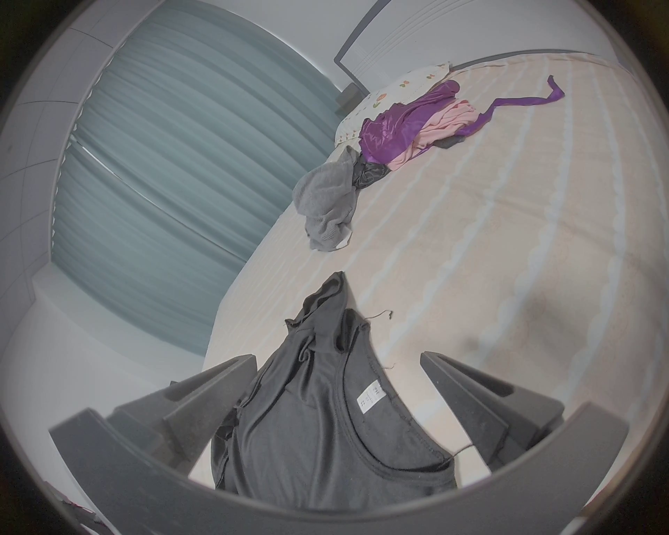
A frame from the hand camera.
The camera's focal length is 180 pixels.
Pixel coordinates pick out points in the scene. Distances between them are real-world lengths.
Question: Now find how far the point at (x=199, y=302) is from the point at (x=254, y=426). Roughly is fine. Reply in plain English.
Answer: Around 1.86 metres.

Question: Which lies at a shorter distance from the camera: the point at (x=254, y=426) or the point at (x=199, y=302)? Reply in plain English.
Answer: The point at (x=254, y=426) is closer.

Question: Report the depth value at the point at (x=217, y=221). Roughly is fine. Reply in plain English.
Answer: 1.34 metres or so.

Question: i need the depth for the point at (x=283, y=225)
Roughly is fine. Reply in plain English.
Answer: Roughly 0.90 metres from the viewpoint.

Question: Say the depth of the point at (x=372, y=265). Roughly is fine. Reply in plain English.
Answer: Around 0.27 metres.

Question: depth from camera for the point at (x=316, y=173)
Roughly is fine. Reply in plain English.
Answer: I'd say 0.41 metres.

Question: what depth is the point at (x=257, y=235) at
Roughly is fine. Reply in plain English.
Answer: I'd estimate 1.51 metres.

